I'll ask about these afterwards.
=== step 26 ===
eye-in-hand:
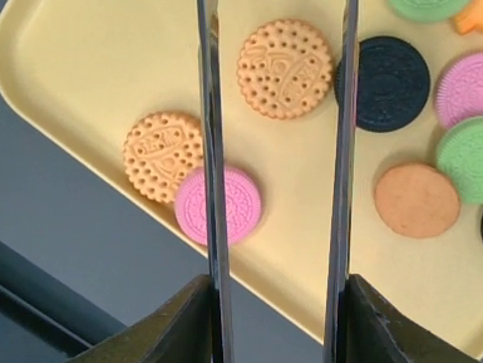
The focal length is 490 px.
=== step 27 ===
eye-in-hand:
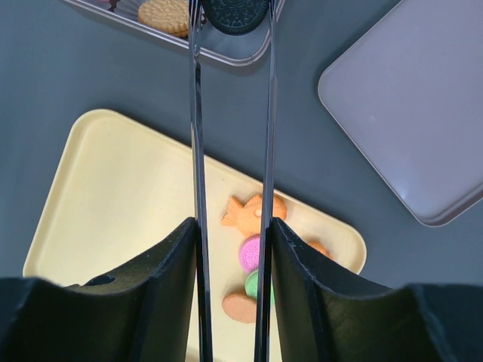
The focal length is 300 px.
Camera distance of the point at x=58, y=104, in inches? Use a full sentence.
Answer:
From where the picture was taken, the point at x=58, y=104 is about 11.0 inches away.
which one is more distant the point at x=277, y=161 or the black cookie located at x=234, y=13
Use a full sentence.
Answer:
Between the point at x=277, y=161 and the black cookie located at x=234, y=13, the object deeper in the scene is the point at x=277, y=161.
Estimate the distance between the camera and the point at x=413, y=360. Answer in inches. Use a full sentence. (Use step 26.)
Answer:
The distance between the lens and the point at x=413, y=360 is 3.1 inches.
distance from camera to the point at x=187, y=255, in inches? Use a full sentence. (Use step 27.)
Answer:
The distance between the camera and the point at x=187, y=255 comes out to 4.2 inches.
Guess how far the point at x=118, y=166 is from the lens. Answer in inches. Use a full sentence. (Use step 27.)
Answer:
The camera sees the point at x=118, y=166 at a depth of 11.4 inches.
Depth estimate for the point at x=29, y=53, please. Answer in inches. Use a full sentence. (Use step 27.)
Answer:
The image puts the point at x=29, y=53 at a depth of 10.7 inches.
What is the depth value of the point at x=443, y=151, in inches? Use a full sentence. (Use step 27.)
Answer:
Measured from the camera, the point at x=443, y=151 is 10.8 inches away.
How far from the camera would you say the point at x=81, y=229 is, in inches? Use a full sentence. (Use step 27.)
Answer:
Relative to the camera, the point at x=81, y=229 sits at a depth of 12.0 inches.
